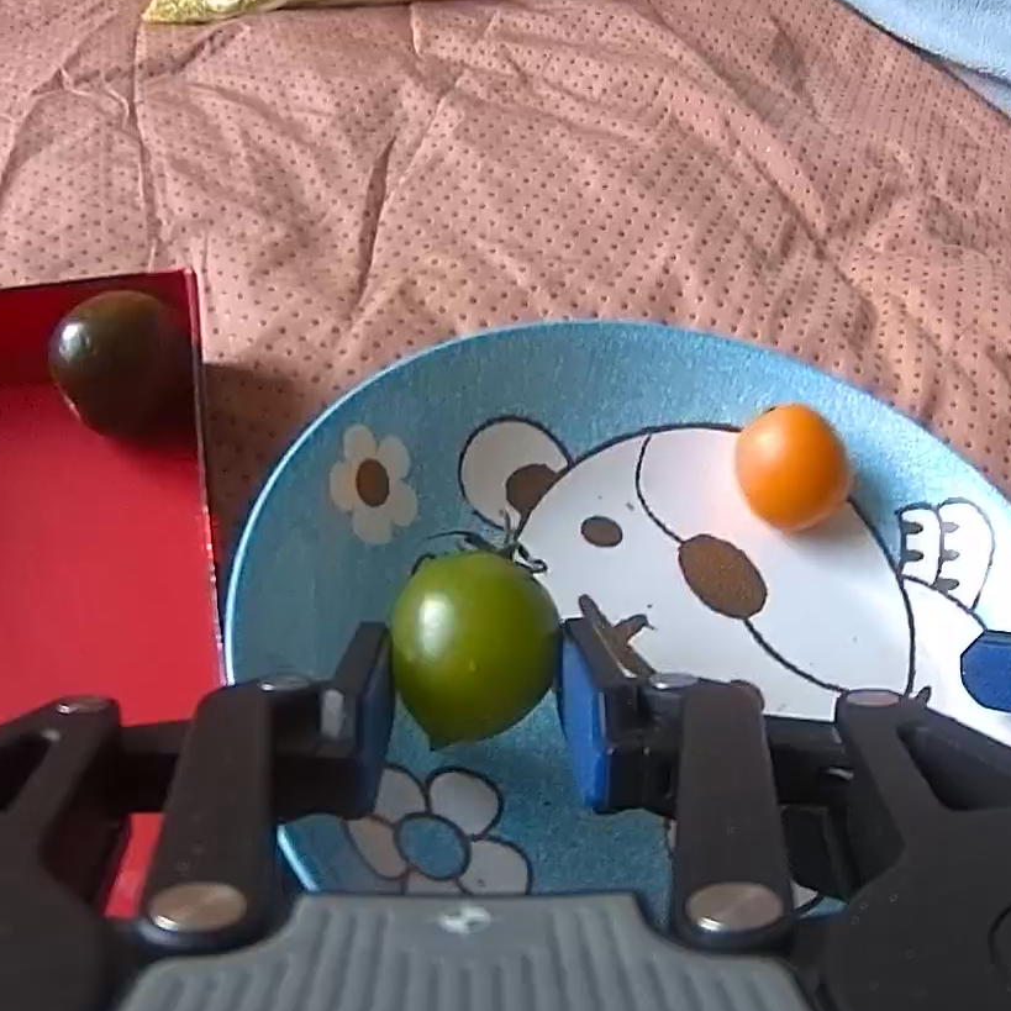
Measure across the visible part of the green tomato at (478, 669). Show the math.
Actual span ≈ 3.1 cm
Edges: (461, 550), (489, 738)
Span in pixels = sqrt((489 - 461)^2 + (738 - 550)^2) = 190 px
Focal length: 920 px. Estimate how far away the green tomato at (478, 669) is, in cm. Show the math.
Distance from the camera = focal length * actual span / span in pixels = 920 * 3.1 / 190 = 15.0 cm
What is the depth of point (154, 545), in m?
0.210
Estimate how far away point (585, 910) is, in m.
0.058
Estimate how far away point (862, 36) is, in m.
0.443
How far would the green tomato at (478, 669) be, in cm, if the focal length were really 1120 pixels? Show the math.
Distance from the camera = focal length * actual span / span in pixels = 1120 * 3.1 / 190 = 18.3 cm
